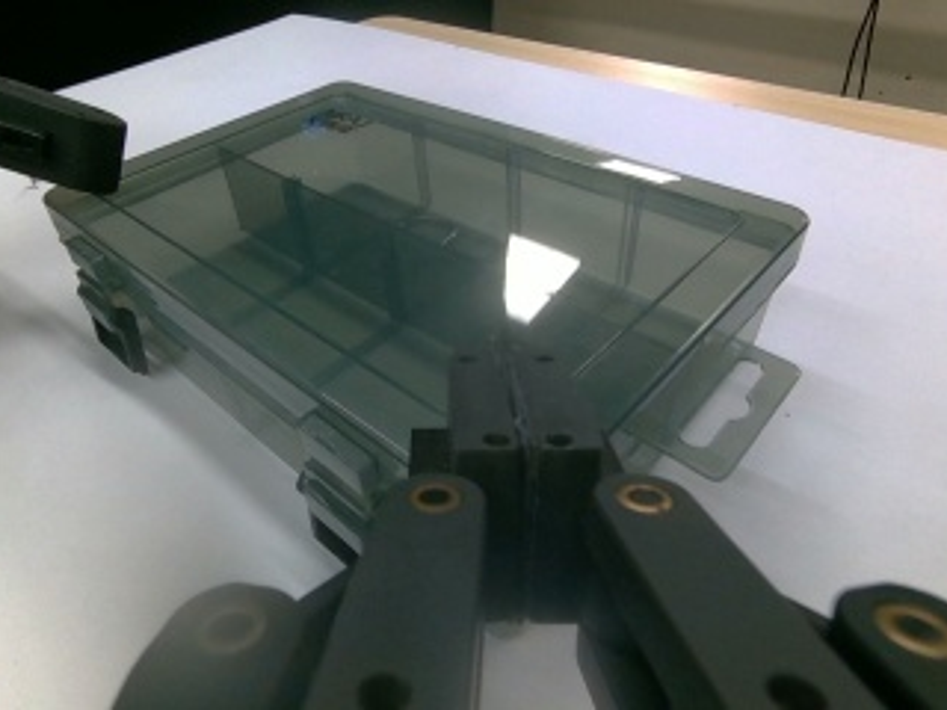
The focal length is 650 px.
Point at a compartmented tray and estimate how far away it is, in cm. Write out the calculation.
Position in the image: (365, 229)
Endpoints: (120, 357), (803, 229)
Size in the image = sqrt((803 - 120)**2 + (357 - 229)**2) = 695 px
Real size ~ 20.1 cm
Distance from the camera = focal length * real size / size in the image = 650 * 20.1 / 695 = 18.8 cm
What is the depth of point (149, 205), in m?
0.234
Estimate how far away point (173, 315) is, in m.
0.175
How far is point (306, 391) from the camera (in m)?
0.130
